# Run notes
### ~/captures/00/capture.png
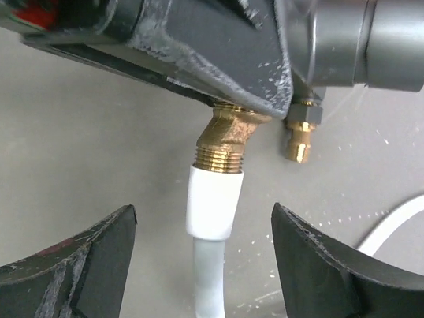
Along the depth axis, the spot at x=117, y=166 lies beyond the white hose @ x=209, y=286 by seven centimetres.
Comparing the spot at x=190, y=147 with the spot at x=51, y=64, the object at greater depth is the spot at x=190, y=147.
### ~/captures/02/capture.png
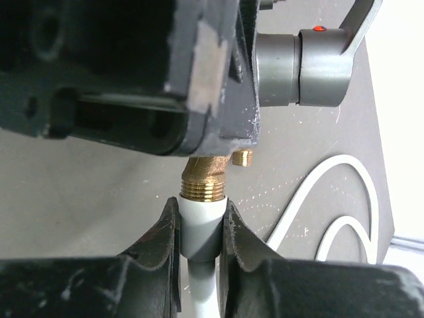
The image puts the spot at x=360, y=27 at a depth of fifteen centimetres.
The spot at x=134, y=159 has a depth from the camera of twenty-one centimetres.
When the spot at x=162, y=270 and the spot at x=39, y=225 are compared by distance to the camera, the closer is the spot at x=162, y=270.
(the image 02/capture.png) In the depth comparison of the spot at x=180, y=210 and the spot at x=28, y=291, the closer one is the spot at x=28, y=291.
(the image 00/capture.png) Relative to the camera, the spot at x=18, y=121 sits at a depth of seventeen centimetres.
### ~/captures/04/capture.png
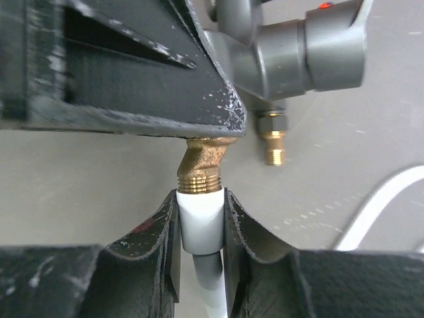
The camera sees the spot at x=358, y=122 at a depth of thirty-three centimetres.
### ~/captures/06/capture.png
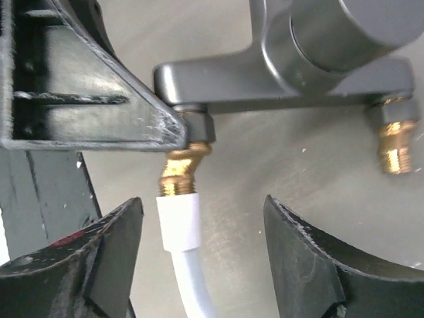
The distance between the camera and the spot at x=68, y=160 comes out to thirty-two centimetres.
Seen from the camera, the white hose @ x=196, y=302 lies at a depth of sixteen centimetres.
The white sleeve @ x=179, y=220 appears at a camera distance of sixteen centimetres.
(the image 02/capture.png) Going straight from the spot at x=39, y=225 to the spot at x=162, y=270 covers fourteen centimetres.
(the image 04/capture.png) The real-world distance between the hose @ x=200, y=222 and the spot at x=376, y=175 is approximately thirty-three centimetres.
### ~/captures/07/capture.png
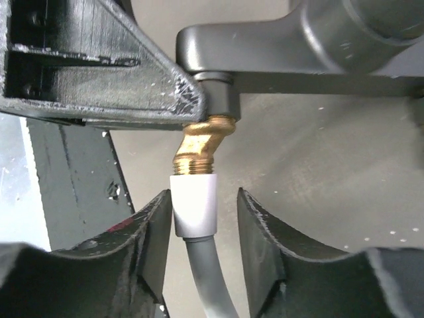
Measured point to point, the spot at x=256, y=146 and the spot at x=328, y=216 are eight centimetres apart.
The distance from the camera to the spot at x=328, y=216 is eighteen centimetres.
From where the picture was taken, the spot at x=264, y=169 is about twenty-one centimetres away.
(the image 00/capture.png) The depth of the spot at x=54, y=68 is eighteen centimetres.
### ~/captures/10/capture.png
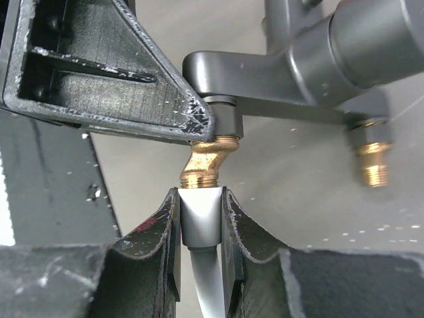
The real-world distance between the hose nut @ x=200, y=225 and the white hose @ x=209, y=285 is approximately three centimetres.
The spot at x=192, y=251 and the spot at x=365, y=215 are fifteen centimetres apart.
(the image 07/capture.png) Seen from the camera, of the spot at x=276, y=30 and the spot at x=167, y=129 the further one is the spot at x=167, y=129.
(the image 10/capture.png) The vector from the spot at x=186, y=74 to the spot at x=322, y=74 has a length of seven centimetres.
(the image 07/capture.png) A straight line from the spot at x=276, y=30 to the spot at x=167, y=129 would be seven centimetres long.
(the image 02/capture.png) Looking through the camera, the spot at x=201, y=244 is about eleven centimetres away.
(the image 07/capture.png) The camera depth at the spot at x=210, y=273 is twelve centimetres.
